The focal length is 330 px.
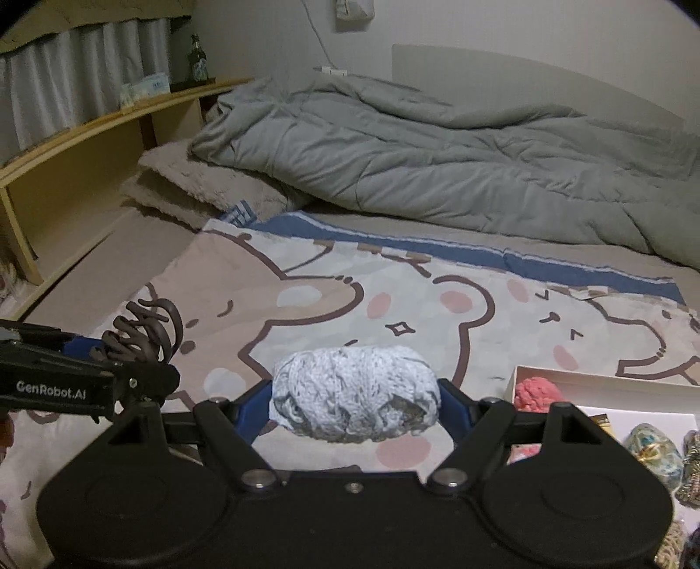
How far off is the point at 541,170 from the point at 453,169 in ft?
0.743

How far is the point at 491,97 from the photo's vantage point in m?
0.860

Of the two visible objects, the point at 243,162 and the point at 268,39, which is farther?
the point at 268,39

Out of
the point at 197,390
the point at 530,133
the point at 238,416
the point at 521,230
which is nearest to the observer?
the point at 238,416

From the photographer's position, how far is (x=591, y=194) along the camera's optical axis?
54.7cm

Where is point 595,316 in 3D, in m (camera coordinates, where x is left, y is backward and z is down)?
(-0.354, -0.390, 0.018)

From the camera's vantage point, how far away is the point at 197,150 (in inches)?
23.48

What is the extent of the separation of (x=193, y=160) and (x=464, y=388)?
70.9 cm

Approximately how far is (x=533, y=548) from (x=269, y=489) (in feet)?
0.155

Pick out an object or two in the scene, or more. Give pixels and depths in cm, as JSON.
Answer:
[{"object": "white box", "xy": [613, 381], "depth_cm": 26.3}, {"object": "pink yarn ball", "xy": [534, 394], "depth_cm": 25.3}]

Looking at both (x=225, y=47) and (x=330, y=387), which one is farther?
(x=225, y=47)

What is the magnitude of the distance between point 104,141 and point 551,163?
130.3 centimetres

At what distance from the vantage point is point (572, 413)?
2.98 inches

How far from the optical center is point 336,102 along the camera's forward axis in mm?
751

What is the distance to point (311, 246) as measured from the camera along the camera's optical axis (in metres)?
0.538

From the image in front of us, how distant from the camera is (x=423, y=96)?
34.68 inches

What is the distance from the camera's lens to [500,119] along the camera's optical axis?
773mm

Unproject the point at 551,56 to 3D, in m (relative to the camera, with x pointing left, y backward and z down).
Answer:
(-0.645, -0.700, -0.829)
